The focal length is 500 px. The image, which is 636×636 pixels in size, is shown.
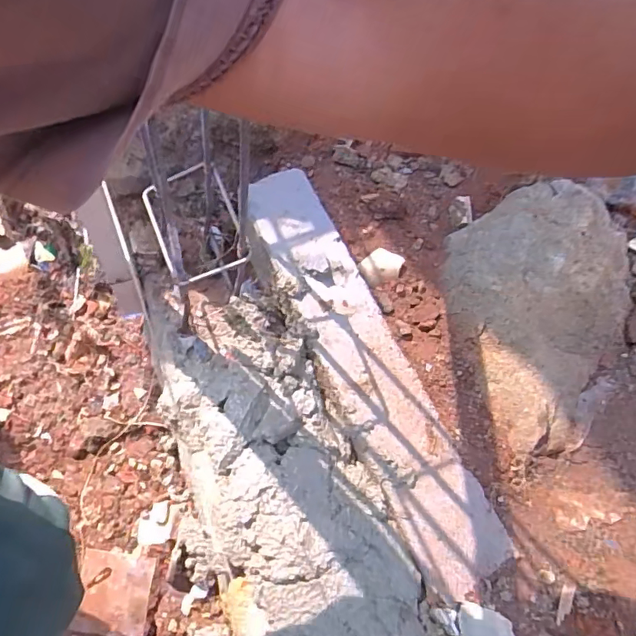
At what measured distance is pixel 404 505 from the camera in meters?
0.395

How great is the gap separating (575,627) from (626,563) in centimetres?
8.2

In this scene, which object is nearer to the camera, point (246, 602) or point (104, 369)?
point (246, 602)

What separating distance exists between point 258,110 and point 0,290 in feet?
2.257

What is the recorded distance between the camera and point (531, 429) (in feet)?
1.435

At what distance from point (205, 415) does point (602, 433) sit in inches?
14.11

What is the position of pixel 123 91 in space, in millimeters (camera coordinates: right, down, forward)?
(-42, -49, 109)

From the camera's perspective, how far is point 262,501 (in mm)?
395

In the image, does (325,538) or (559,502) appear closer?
(325,538)

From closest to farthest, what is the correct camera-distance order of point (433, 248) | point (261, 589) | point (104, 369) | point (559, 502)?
1. point (261, 589)
2. point (559, 502)
3. point (433, 248)
4. point (104, 369)

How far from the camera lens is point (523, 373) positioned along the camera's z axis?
17.92 inches

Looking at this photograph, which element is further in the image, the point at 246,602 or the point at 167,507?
the point at 167,507

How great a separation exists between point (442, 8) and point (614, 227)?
50.0 cm

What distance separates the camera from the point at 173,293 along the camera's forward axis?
0.558 m

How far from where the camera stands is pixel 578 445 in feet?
1.464

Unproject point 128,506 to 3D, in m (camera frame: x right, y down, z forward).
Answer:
(-0.214, 0.213, 0.566)

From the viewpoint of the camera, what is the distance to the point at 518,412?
17.39 inches

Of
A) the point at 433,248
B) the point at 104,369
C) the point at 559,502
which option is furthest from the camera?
the point at 104,369

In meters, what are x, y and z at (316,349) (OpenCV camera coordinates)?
(-0.001, 0.029, 0.451)

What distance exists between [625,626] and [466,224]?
372 mm

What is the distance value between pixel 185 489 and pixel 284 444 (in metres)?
0.197

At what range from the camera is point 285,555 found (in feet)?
1.234

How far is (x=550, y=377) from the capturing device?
45.5 cm
